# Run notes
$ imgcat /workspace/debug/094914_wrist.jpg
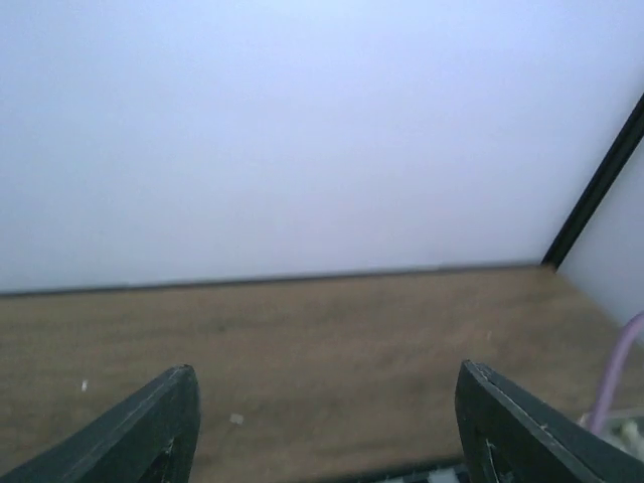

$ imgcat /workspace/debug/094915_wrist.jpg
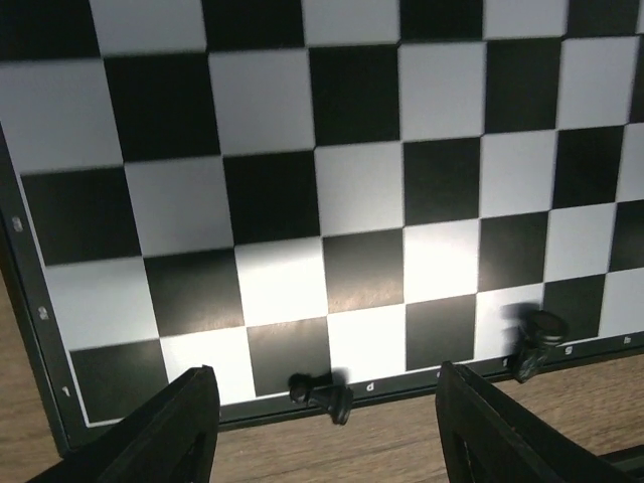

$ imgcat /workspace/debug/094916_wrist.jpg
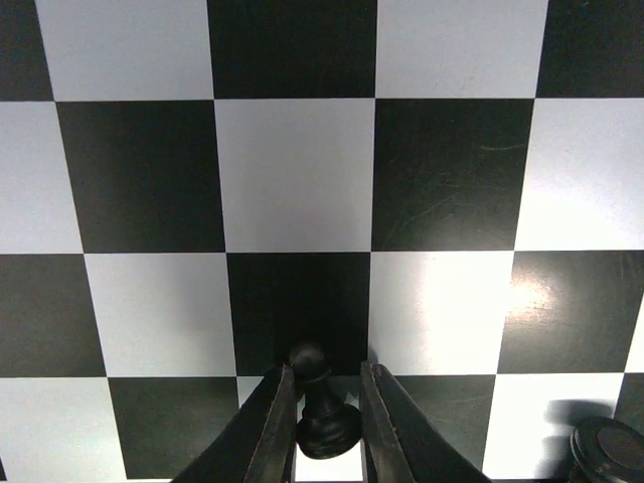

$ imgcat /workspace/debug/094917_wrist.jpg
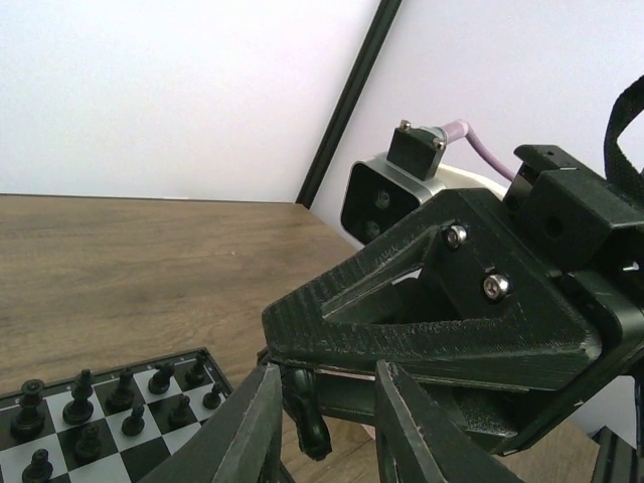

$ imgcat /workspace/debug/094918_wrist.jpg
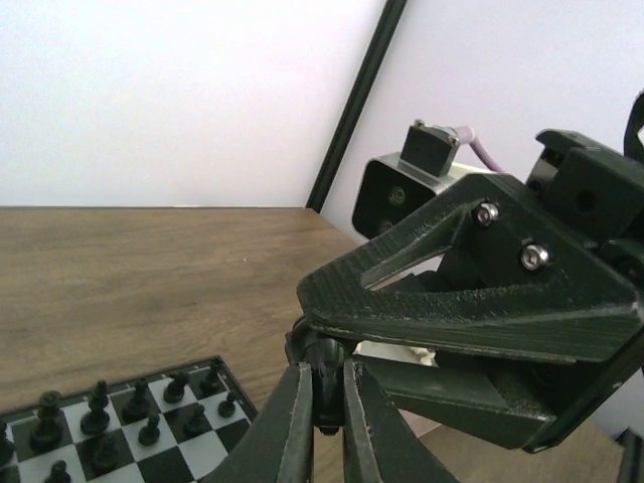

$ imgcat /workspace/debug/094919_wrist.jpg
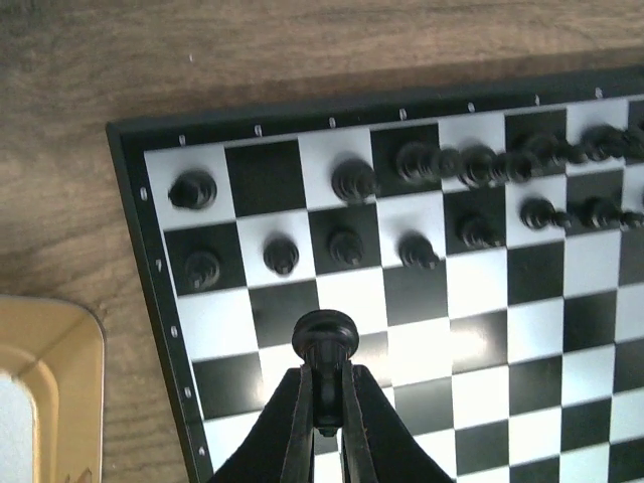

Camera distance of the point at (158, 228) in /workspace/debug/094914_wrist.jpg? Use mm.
Roughly 590 mm
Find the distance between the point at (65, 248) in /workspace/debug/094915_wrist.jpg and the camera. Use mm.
Roughly 132 mm
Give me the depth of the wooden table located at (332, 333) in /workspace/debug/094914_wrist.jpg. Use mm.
Roughly 598 mm
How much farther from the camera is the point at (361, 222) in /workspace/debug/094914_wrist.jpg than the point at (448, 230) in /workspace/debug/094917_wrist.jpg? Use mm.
580 mm
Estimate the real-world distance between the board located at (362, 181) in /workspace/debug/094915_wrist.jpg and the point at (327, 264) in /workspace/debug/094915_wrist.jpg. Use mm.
Roughly 33 mm
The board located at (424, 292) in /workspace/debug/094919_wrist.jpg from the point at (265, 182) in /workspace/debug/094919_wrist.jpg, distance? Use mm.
Roughly 92 mm
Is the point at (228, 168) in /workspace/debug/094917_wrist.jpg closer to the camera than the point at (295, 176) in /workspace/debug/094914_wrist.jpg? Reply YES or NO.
NO
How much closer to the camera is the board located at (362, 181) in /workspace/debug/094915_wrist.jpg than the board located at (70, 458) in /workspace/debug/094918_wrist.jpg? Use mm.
125 mm
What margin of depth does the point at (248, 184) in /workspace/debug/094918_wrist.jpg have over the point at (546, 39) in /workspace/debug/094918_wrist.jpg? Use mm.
Roughly 180 mm
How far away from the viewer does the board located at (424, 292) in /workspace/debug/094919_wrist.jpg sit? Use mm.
Roughly 192 mm
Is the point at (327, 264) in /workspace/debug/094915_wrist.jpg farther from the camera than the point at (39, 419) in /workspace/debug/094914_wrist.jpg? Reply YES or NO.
NO
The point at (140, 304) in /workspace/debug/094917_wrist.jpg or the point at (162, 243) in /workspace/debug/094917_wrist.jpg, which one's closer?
The point at (140, 304) in /workspace/debug/094917_wrist.jpg
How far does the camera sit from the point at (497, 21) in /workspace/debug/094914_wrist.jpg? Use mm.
Roughly 564 mm
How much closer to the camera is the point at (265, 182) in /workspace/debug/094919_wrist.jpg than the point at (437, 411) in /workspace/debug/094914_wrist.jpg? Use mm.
345 mm
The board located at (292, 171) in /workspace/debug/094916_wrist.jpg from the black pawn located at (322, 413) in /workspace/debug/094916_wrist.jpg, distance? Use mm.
Roughly 54 mm
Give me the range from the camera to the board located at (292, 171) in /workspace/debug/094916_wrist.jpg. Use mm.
Roughly 81 mm
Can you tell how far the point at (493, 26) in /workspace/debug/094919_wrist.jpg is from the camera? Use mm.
Roughly 186 mm
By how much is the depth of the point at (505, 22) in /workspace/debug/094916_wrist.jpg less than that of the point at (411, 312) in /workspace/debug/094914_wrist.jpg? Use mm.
598 mm
